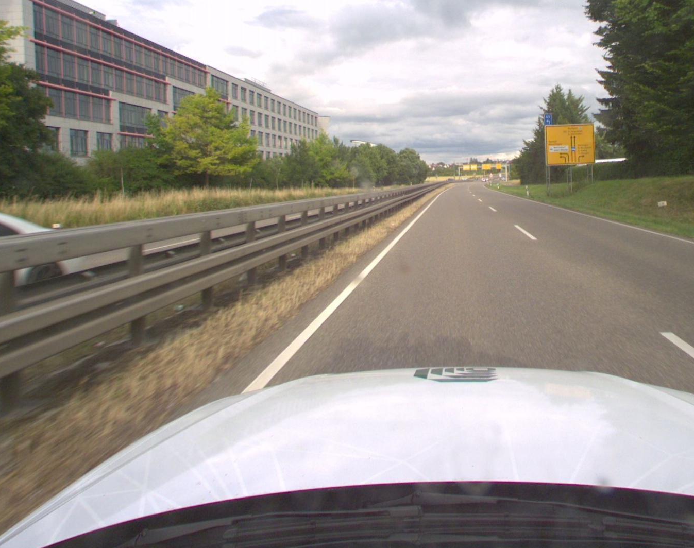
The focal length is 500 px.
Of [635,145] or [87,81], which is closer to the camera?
[635,145]

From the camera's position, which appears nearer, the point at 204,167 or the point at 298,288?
the point at 298,288

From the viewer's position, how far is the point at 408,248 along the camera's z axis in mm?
11351

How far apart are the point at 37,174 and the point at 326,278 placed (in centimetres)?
2727

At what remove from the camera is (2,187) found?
28.3m

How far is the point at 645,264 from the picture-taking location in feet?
26.1

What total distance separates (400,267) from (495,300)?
2.95 meters

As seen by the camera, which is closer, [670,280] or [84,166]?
[670,280]

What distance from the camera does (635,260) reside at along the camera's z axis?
8422mm

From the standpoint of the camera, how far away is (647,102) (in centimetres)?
1851

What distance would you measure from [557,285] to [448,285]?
1555mm

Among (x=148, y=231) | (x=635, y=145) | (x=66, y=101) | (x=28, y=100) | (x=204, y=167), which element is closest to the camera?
(x=148, y=231)

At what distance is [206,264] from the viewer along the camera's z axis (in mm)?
5576

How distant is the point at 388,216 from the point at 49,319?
18474mm

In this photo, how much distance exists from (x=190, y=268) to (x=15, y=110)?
30.0m

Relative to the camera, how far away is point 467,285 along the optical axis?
23.7ft

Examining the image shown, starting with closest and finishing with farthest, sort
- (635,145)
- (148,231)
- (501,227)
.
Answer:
1. (148,231)
2. (501,227)
3. (635,145)

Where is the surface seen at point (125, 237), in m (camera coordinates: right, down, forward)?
(-1.79, -0.35, 4.71)

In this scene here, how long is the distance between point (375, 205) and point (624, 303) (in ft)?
40.7

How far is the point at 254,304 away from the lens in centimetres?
648

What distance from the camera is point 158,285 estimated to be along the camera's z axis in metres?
4.79

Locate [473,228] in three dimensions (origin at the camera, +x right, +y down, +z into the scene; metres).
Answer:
(4.06, -1.37, 15.40)

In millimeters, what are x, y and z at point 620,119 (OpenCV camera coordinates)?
(23818, -12893, 38400)
